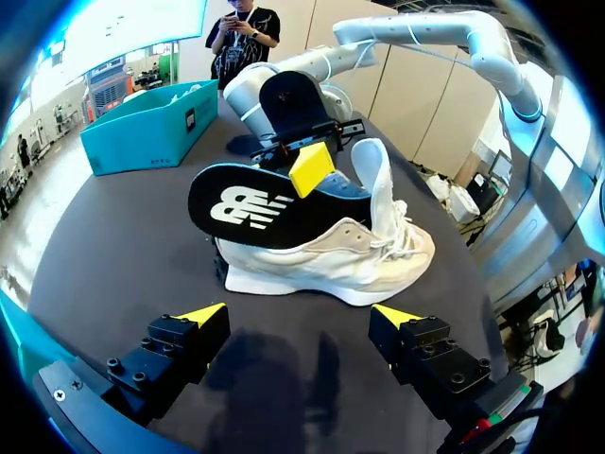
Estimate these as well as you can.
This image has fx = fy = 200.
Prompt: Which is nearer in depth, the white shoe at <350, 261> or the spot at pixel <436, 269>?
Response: The white shoe at <350, 261>.

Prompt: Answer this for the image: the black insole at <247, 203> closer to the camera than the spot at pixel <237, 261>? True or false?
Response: True.

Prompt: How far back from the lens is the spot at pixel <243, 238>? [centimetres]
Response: About 16 centimetres.

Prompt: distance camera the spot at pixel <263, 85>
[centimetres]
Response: About 18 centimetres.

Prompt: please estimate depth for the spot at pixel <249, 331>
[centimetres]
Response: About 19 centimetres.

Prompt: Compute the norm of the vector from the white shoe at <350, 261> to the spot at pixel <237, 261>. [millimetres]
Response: About 113 millimetres.

